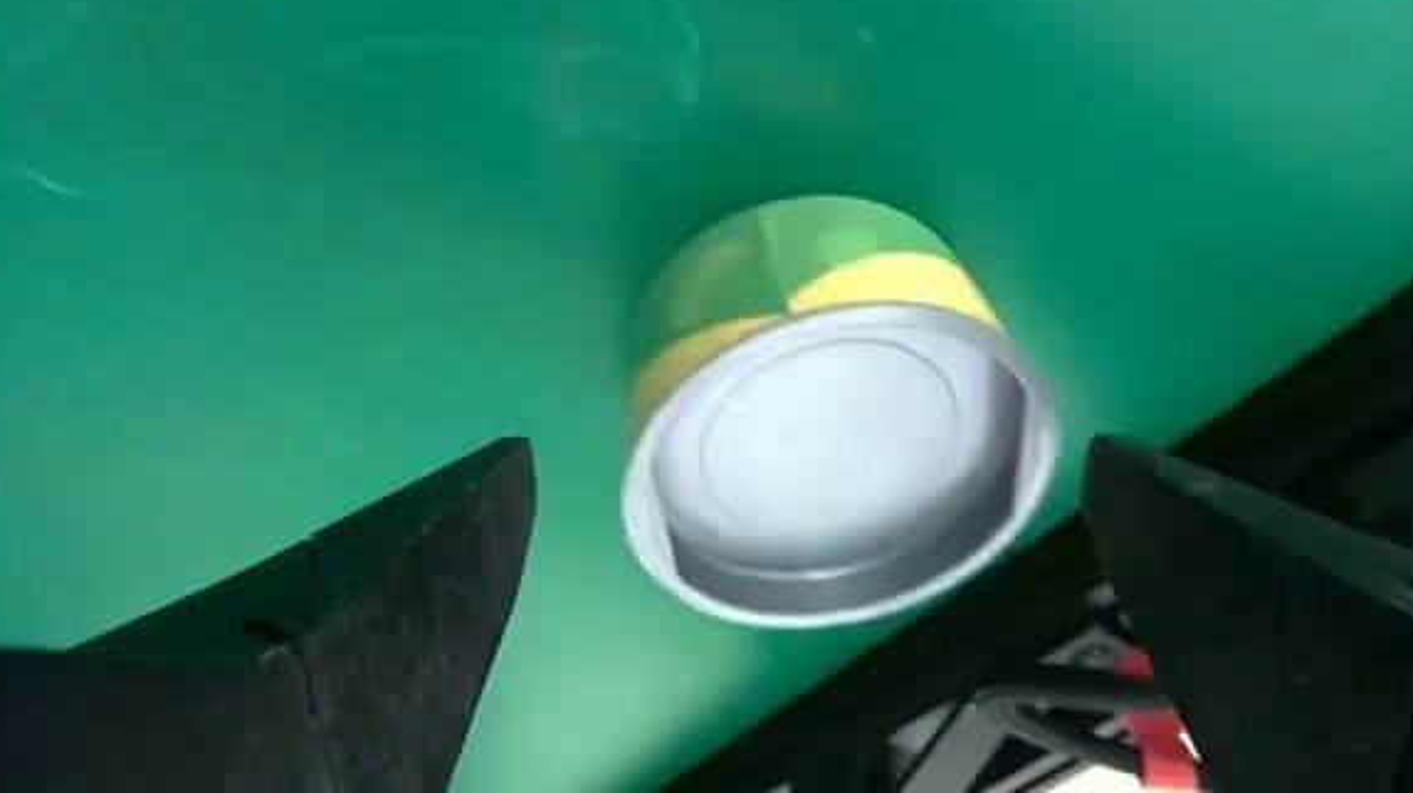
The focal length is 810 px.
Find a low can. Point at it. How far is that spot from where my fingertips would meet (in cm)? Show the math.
Where the fingertips would meet: at (832, 480), depth ≈ 10.9 cm
Low can: at (831, 448), depth ≈ 12.2 cm
Forward = object depth - fingertip depth = 12.2 - 10.9 = 1.3 cm
Right of the fingertips ≈ 0.1 cm
Down from the fingertips ≈ -0.3 cm
Straight-line distance = sqrt(forward^2 + right^2 + down^2) = sqrt(1.3^2 + 0.1^2 + (-0.3)^2) = 1.3 cm
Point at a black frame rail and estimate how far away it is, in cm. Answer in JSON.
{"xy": [1352, 374], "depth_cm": 15.8}
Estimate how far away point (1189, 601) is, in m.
0.086
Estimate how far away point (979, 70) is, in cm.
12.0
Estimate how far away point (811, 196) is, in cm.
12.8
